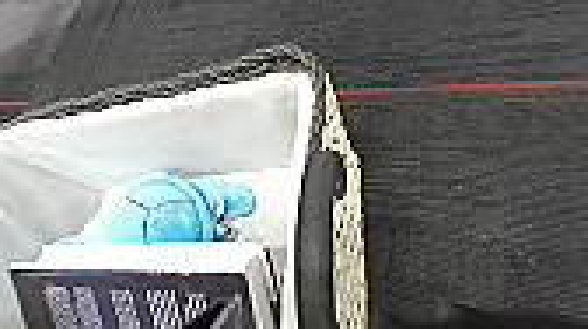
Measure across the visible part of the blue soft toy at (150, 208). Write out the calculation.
Physical size ≈ 15.8 cm
Edge pixels: (98, 211), (248, 205)
Size in the image = √((248 − 98)² + (211 − 205)²) = 150 px
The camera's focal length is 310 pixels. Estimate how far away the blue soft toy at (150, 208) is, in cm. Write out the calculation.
Distance = focal length × physical size / size in the image = 310 × 15.8 / 150 = 32.7 cm
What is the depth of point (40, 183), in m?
0.370
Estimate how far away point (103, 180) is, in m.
0.411
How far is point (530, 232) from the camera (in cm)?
26.4
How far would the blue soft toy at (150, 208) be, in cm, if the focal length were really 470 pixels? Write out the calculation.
Distance = focal length × physical size / size in the image = 470 × 15.8 / 150 = 49.5 cm
